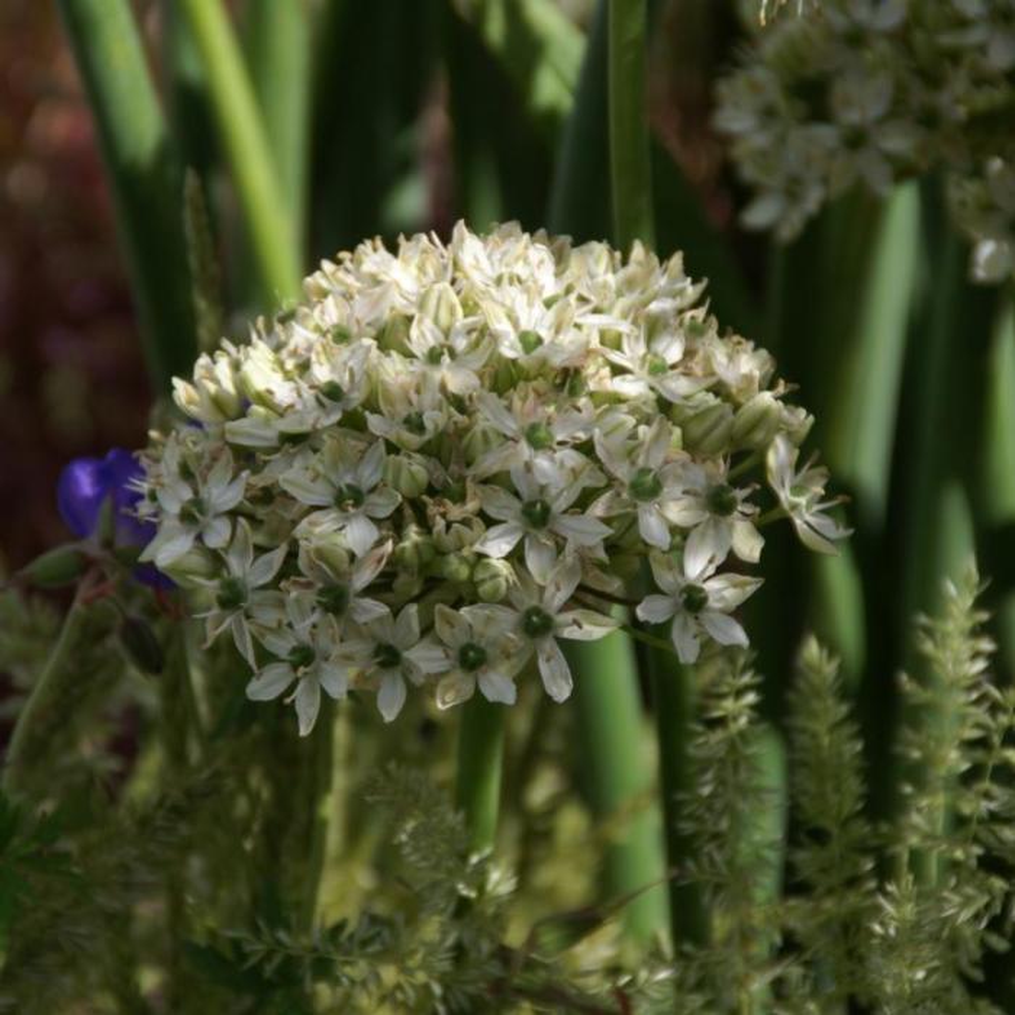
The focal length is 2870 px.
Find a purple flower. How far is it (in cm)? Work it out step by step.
Position in the image: (94, 495)
Edges: (76, 458), (166, 587)
Size in pixels = sqrt((166 - 76)**2 + (587 - 458)**2) = 157 px
Actual size ~ 2.0 cm
Depth = focal length * actual size / size in pixels = 2870 * 2.0 / 157 = 36.6 cm
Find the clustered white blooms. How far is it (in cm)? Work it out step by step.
Position in the image: (471, 469)
Edges: (147, 515), (808, 416)
Size in pixels = sqrt((808 - 147)**2 + (515 - 416)**2) = 668 px
Actual size ~ 7.3 cm
Depth = focal length * actual size / size in pixels = 2870 * 7.3 / 668 = 31.4 cm
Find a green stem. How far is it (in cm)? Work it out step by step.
Position in the image: (618, 776)
Edges: (598, 643), (644, 941)
Size in pixels = sqrt((644 - 598)**2 + (941 - 643)**2) = 302 px
Actual size ~ 4.5 cm
Depth = focal length * actual size / size in pixels = 2870 * 4.5 / 302 = 42.8 cm
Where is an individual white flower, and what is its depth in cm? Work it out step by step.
Position in the image: (550, 621)
Edges: (522, 569), (566, 698)
Size in pixels = sqrt((566 - 522)**2 + (698 - 569)**2) = 136 px
Actual size ~ 1.5 cm
Depth = focal length * actual size / size in pixels = 2870 * 1.5 / 136 = 31.7 cm
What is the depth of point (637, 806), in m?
0.42
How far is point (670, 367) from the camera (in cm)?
32.3
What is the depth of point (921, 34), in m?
0.37
